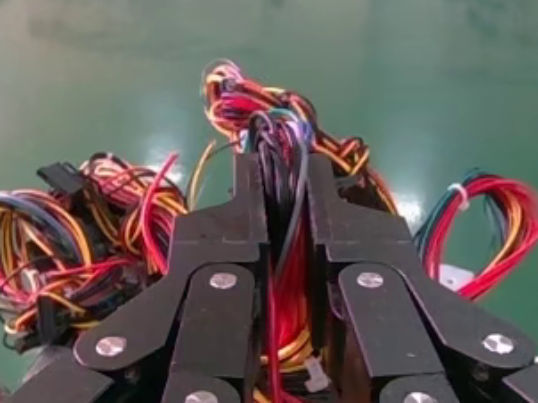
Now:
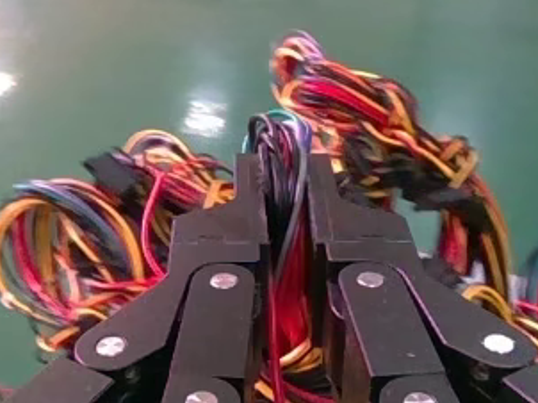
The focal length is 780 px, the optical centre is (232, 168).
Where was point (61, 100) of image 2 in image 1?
[18, 154]
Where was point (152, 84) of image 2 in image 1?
[106, 134]
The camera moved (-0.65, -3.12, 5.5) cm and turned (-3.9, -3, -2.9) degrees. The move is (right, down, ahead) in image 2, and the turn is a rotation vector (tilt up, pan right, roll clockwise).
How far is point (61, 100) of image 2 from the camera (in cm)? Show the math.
In image 1: (18, 154)
Lens distortion: small
Corrected for the turn = (18, 154) rotated by (3.9, 3, 2.9) degrees = (63, 92)
Parallax in y = 92 − 100 = -8 px, too small to triangulate
Depth ≈ 241.8 cm
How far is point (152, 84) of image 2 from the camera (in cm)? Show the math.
In image 1: (106, 134)
Lens distortion: small
Corrected for the turn = (106, 134) rotated by (3.9, 3, 2.9) degrees = (150, 76)
Parallax in y = 76 − 84 = -8 px, too small to triangulate
Depth ≈ 255.2 cm
